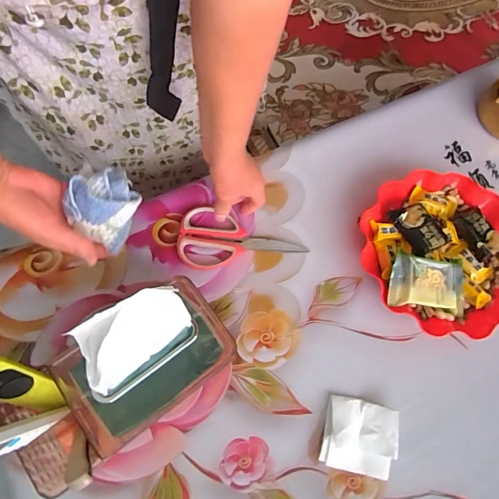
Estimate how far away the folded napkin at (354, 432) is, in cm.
45.5
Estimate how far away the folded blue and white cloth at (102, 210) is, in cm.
40.2
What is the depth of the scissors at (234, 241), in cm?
53.8
